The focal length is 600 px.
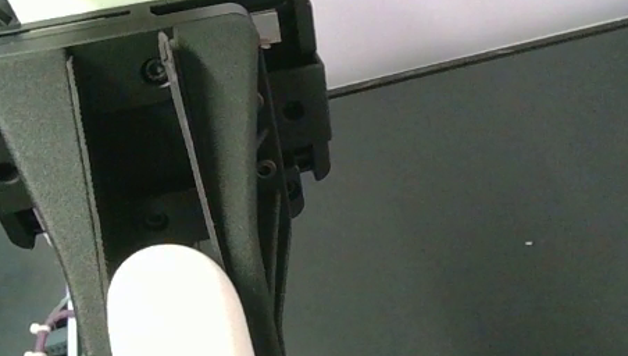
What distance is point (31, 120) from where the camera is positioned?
13.5 centimetres

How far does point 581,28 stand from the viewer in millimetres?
868

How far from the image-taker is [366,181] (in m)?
0.65

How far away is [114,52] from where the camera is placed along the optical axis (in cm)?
14.8

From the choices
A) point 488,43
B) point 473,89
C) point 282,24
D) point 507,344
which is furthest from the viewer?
point 488,43

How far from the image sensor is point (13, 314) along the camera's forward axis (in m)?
0.57

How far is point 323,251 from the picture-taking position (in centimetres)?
59.0

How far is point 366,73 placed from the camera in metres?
0.82

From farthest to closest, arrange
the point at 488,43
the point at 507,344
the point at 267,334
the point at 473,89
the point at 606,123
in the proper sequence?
the point at 488,43 > the point at 473,89 > the point at 606,123 > the point at 507,344 > the point at 267,334

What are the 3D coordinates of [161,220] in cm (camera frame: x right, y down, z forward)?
(-4.3, 1.2, 17.5)

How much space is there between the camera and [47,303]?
57.6cm

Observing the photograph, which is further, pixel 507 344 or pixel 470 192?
pixel 470 192

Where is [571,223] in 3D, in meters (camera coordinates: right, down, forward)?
(0.257, 0.045, 0.581)

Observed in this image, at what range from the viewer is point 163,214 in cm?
17.5

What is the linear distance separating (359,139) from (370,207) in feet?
0.34

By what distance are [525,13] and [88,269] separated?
816 millimetres

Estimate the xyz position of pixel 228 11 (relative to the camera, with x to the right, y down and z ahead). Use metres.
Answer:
(-0.020, -0.040, 0.149)

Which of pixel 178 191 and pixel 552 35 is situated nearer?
pixel 178 191

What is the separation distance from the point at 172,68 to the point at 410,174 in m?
0.53

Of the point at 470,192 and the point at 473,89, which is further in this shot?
the point at 473,89

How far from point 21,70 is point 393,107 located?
608mm

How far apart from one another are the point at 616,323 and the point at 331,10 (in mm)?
472

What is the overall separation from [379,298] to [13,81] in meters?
0.45
